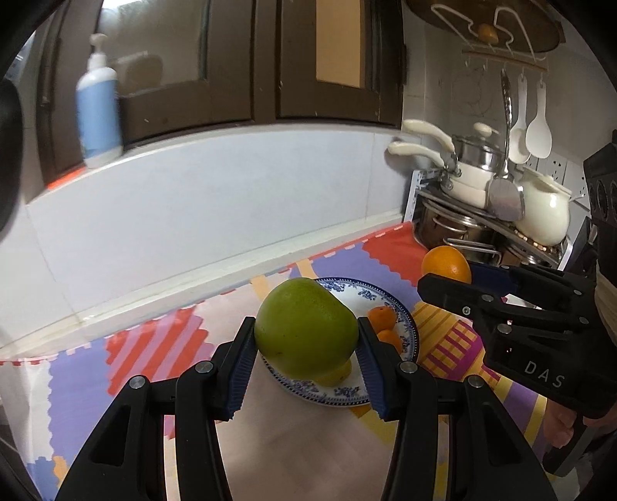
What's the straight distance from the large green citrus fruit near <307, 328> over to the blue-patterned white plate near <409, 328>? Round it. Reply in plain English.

About 26 cm.

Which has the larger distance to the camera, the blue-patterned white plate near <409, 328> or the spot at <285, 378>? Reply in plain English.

My answer is the blue-patterned white plate near <409, 328>.

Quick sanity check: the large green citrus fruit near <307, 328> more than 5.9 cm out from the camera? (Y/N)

Y

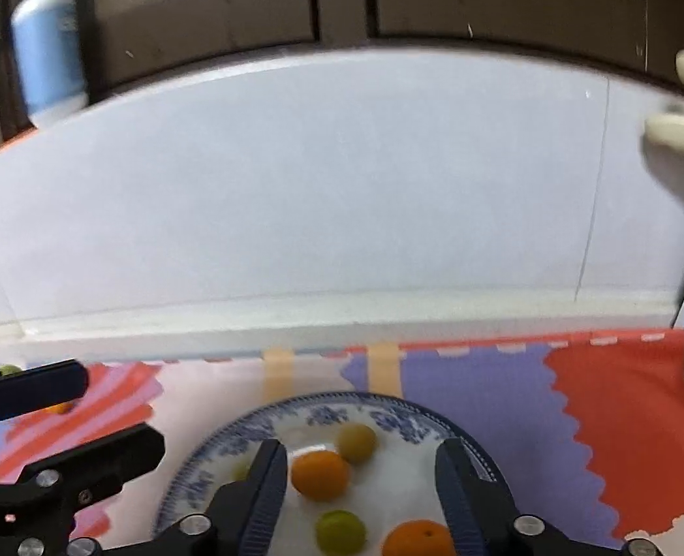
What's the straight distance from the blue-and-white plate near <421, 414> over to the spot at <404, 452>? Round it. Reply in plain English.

About 3 cm.

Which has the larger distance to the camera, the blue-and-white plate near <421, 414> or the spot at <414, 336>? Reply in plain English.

My answer is the spot at <414, 336>.

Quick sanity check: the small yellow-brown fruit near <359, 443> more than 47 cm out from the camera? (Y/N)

N

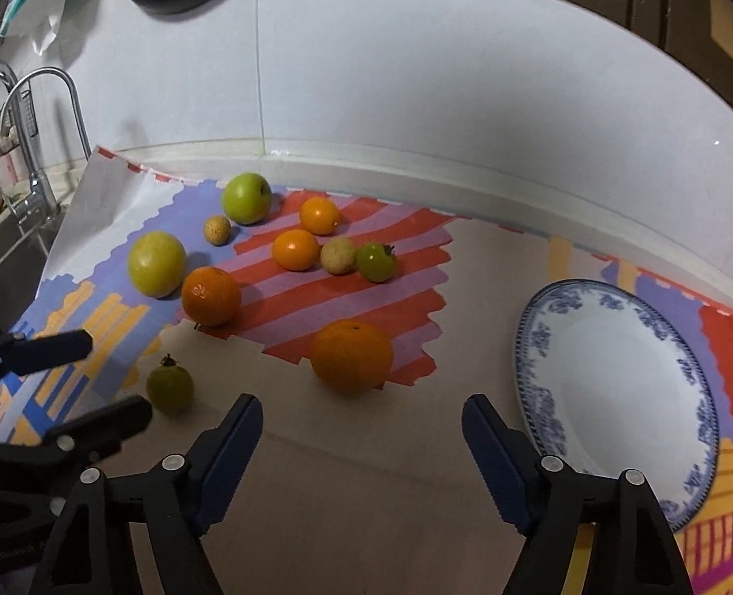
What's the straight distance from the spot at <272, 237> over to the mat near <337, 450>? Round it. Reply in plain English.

About 19 cm.

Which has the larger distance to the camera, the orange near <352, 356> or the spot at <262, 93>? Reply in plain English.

My answer is the spot at <262, 93>.

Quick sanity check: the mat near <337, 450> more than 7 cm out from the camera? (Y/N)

Y

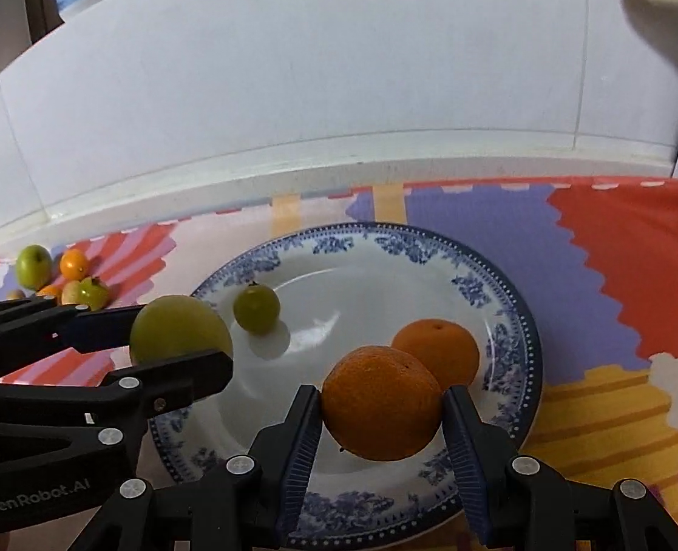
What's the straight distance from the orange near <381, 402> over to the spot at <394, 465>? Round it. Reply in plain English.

About 7 cm.

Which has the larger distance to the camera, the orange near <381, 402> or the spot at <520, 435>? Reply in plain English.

My answer is the spot at <520, 435>.

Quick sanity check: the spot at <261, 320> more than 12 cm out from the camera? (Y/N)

Y

